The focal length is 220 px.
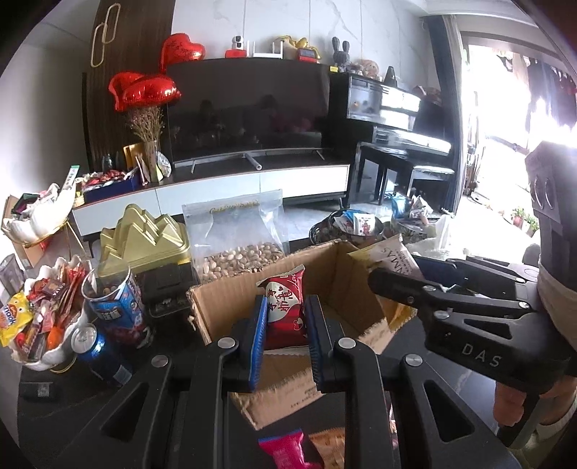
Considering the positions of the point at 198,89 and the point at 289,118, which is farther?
the point at 289,118

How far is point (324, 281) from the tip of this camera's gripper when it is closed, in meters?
0.242

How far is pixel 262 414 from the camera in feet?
0.574

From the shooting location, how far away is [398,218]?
57.0 centimetres

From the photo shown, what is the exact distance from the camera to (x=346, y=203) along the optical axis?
65.64 inches

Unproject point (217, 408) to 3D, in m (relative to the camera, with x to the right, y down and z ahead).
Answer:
(-0.018, 0.044, 0.046)

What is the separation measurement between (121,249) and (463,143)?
2.490 metres

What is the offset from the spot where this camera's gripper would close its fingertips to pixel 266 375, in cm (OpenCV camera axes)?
(-2.8, 15.6, 15.5)

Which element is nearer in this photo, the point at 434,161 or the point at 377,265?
the point at 377,265

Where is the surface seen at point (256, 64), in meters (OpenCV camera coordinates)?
(-0.196, -1.211, 1.105)

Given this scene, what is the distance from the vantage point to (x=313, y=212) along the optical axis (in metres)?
1.649

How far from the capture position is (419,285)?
11.0cm

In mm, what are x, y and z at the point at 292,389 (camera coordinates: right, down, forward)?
(6, 127, 167)

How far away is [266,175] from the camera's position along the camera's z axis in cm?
131.8

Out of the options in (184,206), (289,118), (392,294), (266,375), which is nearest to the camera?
(392,294)

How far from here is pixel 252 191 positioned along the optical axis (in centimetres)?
135.3

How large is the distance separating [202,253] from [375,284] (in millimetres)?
385

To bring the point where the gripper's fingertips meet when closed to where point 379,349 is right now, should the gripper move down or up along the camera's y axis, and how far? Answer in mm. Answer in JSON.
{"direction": "down", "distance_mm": 112}

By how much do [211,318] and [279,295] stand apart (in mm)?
188

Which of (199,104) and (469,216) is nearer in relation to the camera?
(199,104)

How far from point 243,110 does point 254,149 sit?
0.301 meters

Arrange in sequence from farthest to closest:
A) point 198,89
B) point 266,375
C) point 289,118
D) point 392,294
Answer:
point 289,118, point 198,89, point 266,375, point 392,294

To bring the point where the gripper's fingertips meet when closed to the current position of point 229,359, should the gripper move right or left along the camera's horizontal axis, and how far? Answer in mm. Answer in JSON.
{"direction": "left", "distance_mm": 20}

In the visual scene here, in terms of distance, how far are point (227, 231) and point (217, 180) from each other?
35.60 inches

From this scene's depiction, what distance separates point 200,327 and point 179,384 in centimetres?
14.7

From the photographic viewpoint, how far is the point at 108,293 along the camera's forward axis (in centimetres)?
29.5

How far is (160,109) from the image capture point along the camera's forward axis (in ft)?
3.461
